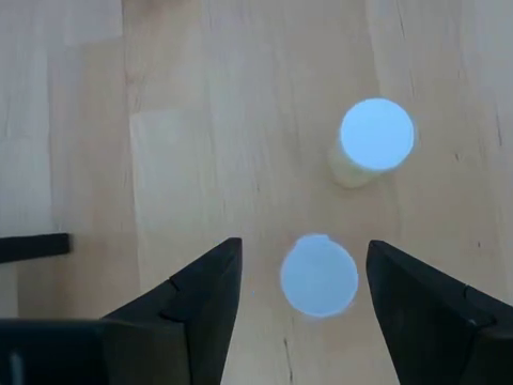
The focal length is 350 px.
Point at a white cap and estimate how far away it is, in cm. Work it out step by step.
Position in the image: (376, 127)
Endpoints: (351, 108), (403, 161)
Apparent size = sqrt((403 - 351)**2 + (161 - 108)**2) = 74 px
Physical size ~ 2.6 cm
Distance from the camera = focal length * physical size / apparent size = 350 * 2.6 / 74 = 12.3 cm
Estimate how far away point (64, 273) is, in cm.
18.7
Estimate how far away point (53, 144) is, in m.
0.196
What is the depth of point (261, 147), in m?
0.188
